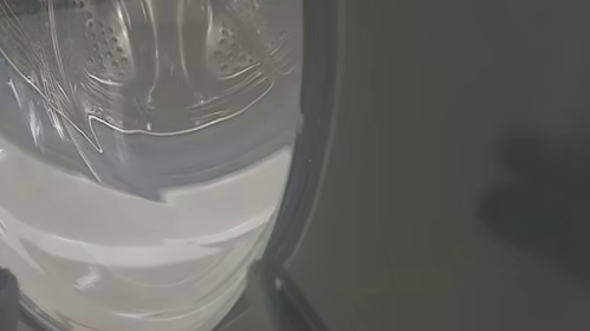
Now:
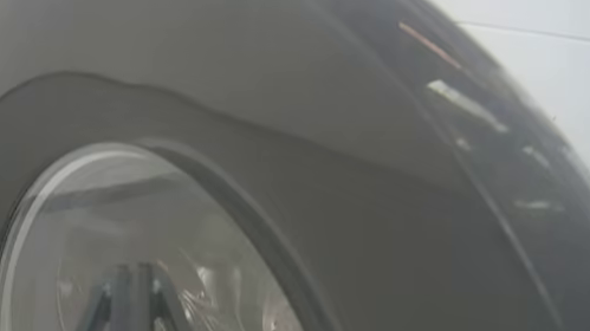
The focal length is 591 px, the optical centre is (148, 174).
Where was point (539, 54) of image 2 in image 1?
out of view
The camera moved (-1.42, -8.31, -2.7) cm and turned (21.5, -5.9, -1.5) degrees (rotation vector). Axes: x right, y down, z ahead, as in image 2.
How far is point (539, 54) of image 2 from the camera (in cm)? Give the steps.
In image 1: out of view, so can't triangulate
Depth: about 37.5 cm
